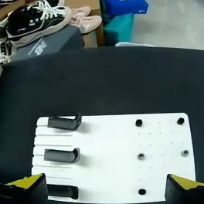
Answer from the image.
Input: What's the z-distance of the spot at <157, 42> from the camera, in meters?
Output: I'd estimate 1.412 m.
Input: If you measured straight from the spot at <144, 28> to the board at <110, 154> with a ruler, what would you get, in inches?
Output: I get 62.0 in.
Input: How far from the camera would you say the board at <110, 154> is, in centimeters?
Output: 26.8 cm from the camera.
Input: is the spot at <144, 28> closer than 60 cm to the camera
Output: No
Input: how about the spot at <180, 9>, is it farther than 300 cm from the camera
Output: No
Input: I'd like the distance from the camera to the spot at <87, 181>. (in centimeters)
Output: 25.2 cm.
